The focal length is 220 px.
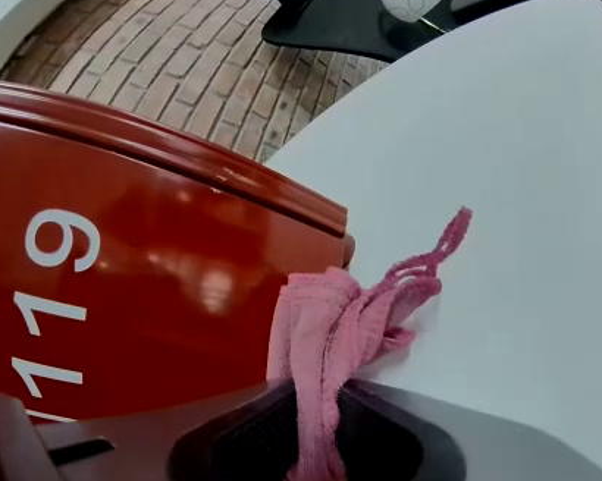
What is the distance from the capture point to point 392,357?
11.4 cm

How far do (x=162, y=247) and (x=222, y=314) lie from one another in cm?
4.1

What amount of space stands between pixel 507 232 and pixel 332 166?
0.18 m

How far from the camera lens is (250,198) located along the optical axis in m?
0.12

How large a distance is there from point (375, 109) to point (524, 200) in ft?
0.56

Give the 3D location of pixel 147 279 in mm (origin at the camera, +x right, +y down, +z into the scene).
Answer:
(-65, 15, 84)

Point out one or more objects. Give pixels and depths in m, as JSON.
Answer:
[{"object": "pink cloth", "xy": [329, 351], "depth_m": 0.092}]

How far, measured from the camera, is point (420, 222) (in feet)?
0.42

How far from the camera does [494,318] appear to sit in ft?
0.26

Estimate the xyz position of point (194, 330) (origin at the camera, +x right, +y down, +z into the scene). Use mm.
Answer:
(-48, 39, 90)

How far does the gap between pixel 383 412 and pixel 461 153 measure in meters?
0.15

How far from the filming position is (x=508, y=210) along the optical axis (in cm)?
8.6

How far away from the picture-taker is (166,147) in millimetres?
96

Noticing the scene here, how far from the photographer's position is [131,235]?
0.08m

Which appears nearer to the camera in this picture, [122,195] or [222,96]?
[122,195]

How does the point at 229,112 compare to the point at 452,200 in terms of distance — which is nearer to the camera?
the point at 452,200

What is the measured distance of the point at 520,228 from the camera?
80 millimetres
